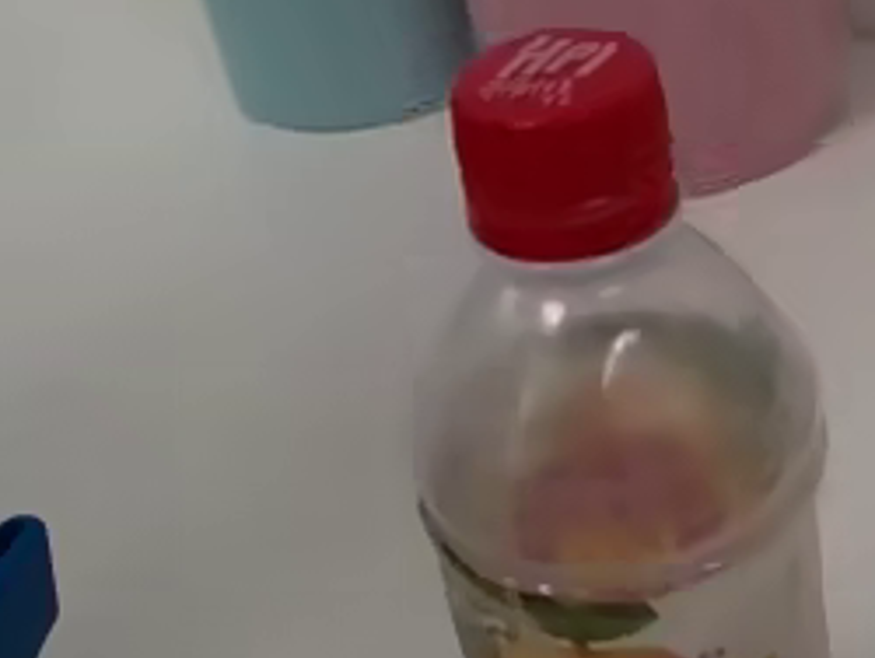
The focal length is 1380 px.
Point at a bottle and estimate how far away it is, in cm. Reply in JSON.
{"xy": [631, 568], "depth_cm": 20.0}
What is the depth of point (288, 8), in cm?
59.8
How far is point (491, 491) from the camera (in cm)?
20.2
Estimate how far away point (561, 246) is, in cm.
19.1
